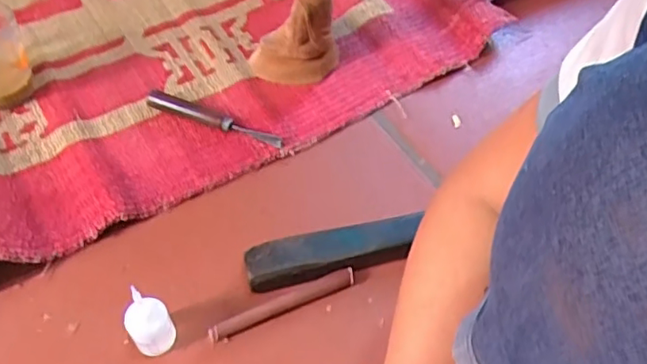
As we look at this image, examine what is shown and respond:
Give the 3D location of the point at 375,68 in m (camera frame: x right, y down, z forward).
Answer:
(0.067, -0.147, 0.762)

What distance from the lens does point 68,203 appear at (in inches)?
24.11

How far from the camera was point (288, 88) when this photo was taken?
2.436 ft

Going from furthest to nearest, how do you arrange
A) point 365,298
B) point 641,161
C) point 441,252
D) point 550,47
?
point 550,47 > point 365,298 > point 441,252 > point 641,161

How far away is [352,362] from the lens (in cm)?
54.8

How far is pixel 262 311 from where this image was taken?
1.805 feet

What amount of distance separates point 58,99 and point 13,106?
2.06 inches

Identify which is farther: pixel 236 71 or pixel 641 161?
pixel 236 71

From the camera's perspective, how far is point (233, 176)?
0.648 meters

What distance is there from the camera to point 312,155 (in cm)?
67.4

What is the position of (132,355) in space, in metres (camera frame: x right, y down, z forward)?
(-0.171, 0.156, 0.528)

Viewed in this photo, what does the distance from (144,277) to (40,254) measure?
10.1 cm

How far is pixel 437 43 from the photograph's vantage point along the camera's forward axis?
786 mm

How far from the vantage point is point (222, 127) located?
68.4 centimetres

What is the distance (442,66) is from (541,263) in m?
0.604

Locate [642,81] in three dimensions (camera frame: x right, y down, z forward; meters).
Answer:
(0.077, -0.024, 0.143)

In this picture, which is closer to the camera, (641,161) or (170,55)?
(641,161)

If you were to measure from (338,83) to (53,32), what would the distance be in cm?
38.0

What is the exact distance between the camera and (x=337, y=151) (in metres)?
0.678

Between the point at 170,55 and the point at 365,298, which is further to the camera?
the point at 170,55

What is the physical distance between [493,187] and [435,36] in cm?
49.5

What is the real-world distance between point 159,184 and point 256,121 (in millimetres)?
138

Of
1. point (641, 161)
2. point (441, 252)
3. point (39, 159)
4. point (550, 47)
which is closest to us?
point (641, 161)
